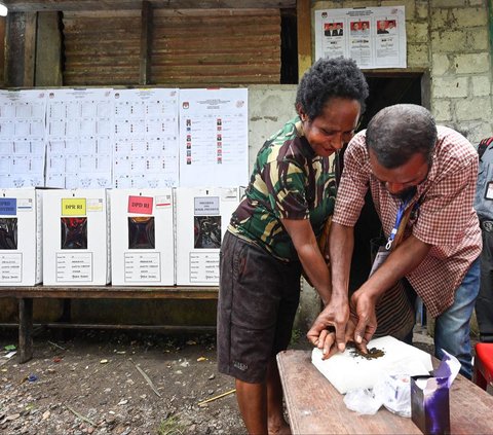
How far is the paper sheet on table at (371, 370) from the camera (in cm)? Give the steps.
Opposite edges: (320, 372), (430, 354)
Real span ≈ 35.1 cm
Span in pixels = √((430 − 320)² + (372 − 354)²) = 111 px
Focal length ≈ 390 px
Distance from the camera = focal length × real span ÷ span in pixels = 390 × 35.1 ÷ 111 = 123.3 cm
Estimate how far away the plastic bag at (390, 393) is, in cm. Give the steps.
Opposite edges: (402, 374), (402, 417)
Real span ≈ 11.9 cm
Span in pixels = 417 − 374 = 43 px
Distance from the camera = focal length × real span ÷ span in pixels = 390 × 11.9 ÷ 43 = 107.9 cm
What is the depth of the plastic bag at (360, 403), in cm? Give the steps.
Opposite edges: (343, 401), (381, 401)
Real span ≈ 10.7 cm
Span in pixels = 381 − 343 = 38 px
Distance from the camera = focal length × real span ÷ span in pixels = 390 × 10.7 ÷ 38 = 109.8 cm
